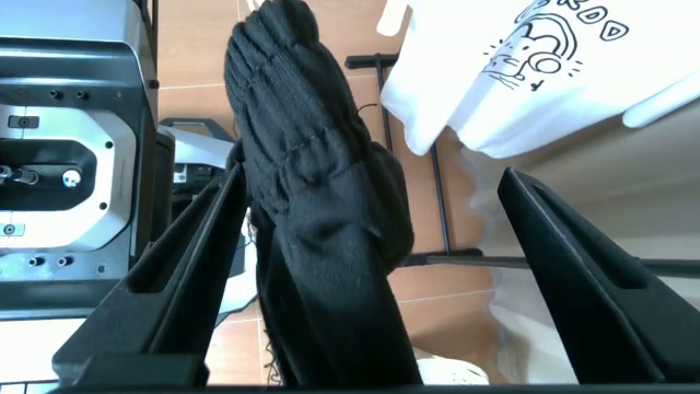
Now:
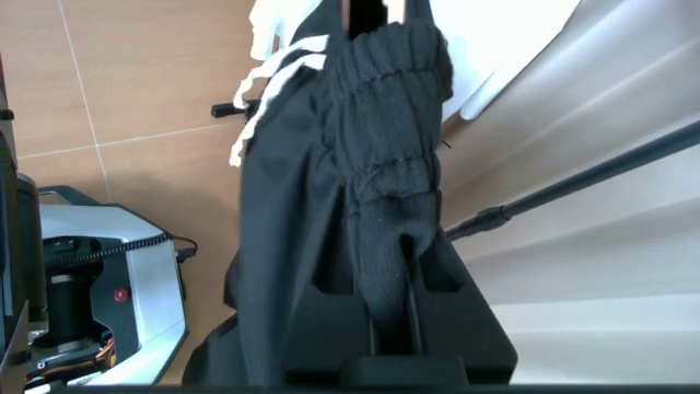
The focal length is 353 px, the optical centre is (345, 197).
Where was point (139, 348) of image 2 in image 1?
[242, 271]
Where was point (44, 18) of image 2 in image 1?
out of view
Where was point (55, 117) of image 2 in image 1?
[215, 54]
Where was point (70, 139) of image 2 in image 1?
[223, 75]
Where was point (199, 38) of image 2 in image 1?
out of view
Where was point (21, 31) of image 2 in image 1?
out of view
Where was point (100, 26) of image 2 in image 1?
out of view
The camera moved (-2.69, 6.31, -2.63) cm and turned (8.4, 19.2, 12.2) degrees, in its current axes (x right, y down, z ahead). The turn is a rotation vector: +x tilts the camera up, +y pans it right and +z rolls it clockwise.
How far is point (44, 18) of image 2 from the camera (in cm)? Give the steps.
In image 1: out of view, so can't triangulate
Depth by eye ~ 120.8 cm
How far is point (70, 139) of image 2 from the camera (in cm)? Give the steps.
In image 1: (223, 75)
Lens distortion: small
With the camera's turn undone = (223, 75) rotated by (-8.4, -19.2, -12.2) degrees = (52, 158)
Parallax in y = 158 - 139 = 19 px
Pixels from centre = 158 - 197 = -39 px
Depth = (focal length * move down - pixels from centre * move ahead) / parallax = (353 * 6.31 - (-39) * (-2.63)) / 19 = (2227.43 - 102.57) / 19 = 2124.86 / 19 = 111.8 cm
